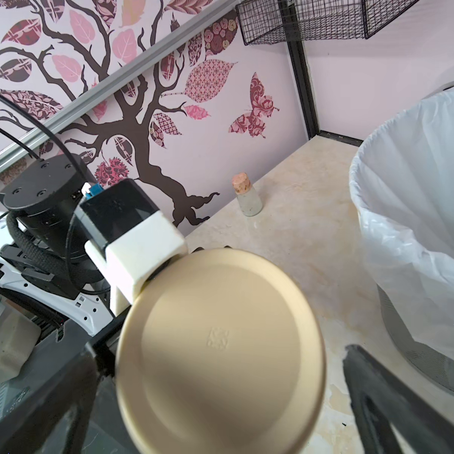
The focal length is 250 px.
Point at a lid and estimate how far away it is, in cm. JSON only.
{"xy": [220, 363], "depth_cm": 9.3}
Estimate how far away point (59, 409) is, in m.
0.07
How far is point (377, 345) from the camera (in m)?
0.41
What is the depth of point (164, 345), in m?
0.10
